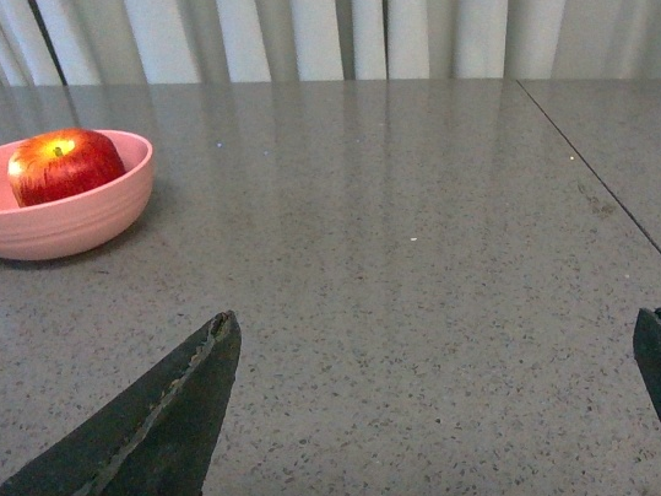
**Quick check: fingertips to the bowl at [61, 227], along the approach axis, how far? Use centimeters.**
16.4cm

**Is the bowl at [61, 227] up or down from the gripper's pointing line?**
Down

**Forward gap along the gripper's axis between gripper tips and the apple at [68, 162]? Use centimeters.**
21.2cm

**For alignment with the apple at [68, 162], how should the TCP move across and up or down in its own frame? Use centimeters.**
21.3cm left, 6.0cm down

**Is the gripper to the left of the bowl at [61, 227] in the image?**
No

